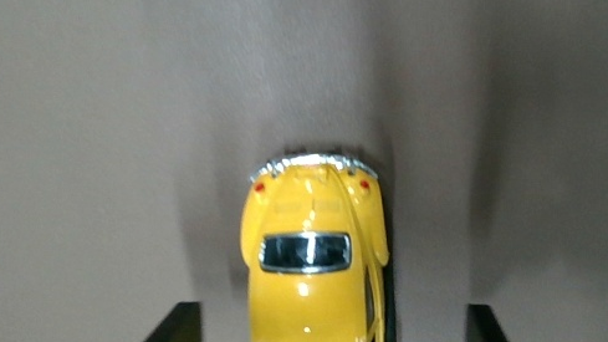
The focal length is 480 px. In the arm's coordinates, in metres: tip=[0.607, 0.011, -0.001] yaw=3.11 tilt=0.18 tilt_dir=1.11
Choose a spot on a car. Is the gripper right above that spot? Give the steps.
Car: at (318, 304)
Spot straight below the gripper: (335, 316)
Error right in the picture ≈ -0.002 m
Error up in the picture ≈ 0.021 m
Picture right, in the arm's axes = (cos(yaw), sin(yaw)) = (cos(3.11), sin(3.11)) = (-1.000, 0.032)
Picture up, in the arm's axes = (-sin(yaw), cos(yaw)) = (-0.032, -1.000)
Move = error right * picture right + error up * picture up = -0.002 * (-1.000, 0.032) + 0.021 * (-0.032, -1.000) = (0.001, -0.021) m
Target = tip + move = (0.607, 0.011) + (0.001, -0.021) = (0.608, -0.010) m
Length of the move = sqrt(0.001^2 + (-0.021)^2) = 0.021 m
Lined up (within 0.02 m)? 0.021 >= 0.02, so no
